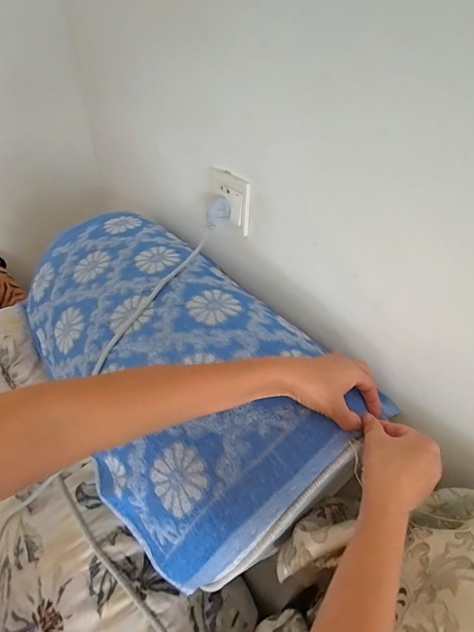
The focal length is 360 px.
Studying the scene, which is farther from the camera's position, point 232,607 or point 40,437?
point 232,607

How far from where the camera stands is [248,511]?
0.375 meters

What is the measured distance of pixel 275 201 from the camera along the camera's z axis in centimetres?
54.1

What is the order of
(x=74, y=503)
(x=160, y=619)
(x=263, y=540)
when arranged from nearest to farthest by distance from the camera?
(x=263, y=540)
(x=160, y=619)
(x=74, y=503)

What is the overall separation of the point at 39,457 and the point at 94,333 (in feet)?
0.988

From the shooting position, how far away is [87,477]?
2.059ft

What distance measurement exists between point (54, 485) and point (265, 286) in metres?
0.501

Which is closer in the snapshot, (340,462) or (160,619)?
(340,462)

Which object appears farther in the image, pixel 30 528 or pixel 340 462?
pixel 30 528

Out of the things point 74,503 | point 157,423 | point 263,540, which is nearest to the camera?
point 157,423

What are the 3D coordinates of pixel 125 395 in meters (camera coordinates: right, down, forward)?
(-0.096, 0.069, 0.311)

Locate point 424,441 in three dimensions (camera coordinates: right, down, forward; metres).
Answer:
(0.182, 0.122, 0.348)

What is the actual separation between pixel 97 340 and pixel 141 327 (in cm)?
7.6

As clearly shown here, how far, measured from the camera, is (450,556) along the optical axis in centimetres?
32.4

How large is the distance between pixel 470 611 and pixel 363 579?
0.115 metres

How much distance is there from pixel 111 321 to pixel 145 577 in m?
0.380

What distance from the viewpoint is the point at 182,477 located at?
41.2 centimetres

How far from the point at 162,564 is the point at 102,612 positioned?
16.7 centimetres

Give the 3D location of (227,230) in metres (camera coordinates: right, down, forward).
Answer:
(-0.016, -0.141, 0.591)

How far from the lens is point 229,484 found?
0.386m

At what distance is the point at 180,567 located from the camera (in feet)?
1.370

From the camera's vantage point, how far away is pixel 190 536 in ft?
1.306

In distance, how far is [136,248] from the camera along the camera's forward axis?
64.7 cm
